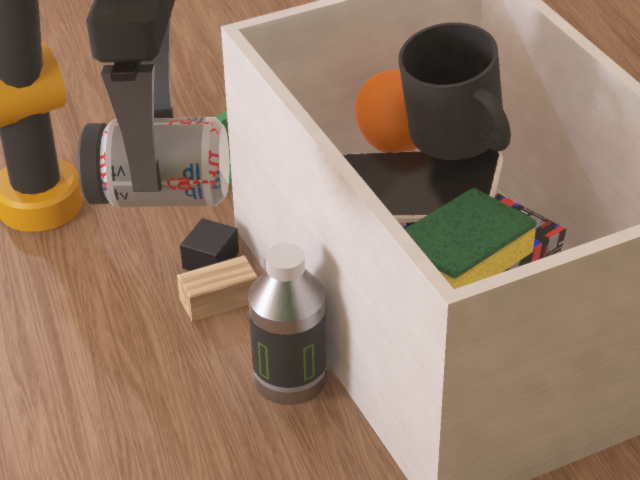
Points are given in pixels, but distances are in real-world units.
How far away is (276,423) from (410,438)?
12.9 cm

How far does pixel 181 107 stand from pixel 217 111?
0.039m

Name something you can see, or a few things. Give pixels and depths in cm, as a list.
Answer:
- block [216,288]: 119.9 cm
- mug [453,107]: 109.9 cm

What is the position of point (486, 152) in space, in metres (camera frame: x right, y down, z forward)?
(0.140, -0.073, 1.171)

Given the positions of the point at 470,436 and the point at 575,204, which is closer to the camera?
the point at 470,436

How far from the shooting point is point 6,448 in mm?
1105

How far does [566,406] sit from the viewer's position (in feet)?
3.398

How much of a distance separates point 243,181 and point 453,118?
0.222 meters

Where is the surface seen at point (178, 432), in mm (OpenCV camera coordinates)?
(-113, 154, 1115)

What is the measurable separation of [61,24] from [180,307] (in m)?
0.502

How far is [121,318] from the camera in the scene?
3.991ft

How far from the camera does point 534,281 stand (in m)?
0.929

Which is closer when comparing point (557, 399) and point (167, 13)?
point (167, 13)

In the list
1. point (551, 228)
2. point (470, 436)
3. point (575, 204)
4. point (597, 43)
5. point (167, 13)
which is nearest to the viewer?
point (167, 13)

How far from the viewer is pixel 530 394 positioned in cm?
100.6

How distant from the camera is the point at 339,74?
123.9 centimetres

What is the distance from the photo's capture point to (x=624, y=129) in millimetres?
1112

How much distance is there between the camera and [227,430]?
43.94 inches
